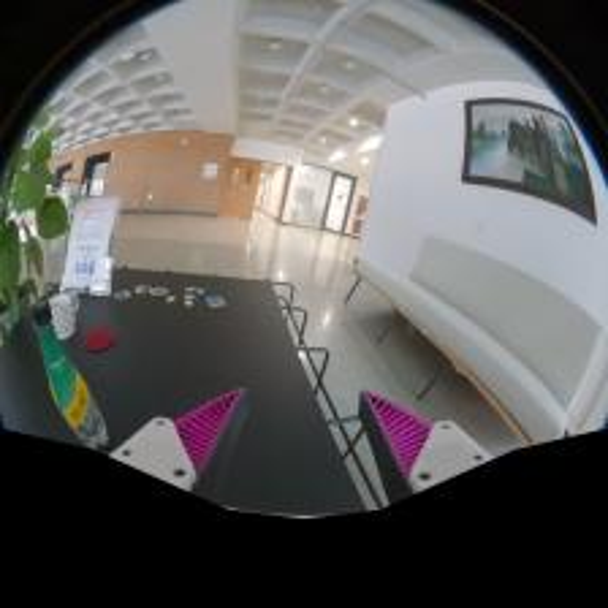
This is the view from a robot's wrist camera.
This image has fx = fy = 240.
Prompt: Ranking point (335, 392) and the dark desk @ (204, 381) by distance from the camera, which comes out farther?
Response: point (335, 392)

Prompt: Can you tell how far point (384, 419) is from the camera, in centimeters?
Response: 11.0 cm

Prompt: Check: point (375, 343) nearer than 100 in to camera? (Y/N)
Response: Y

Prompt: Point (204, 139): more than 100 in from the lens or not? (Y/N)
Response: Y

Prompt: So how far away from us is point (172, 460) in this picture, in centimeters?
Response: 6.4 cm

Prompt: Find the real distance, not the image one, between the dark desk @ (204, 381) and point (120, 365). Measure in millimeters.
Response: 179 mm

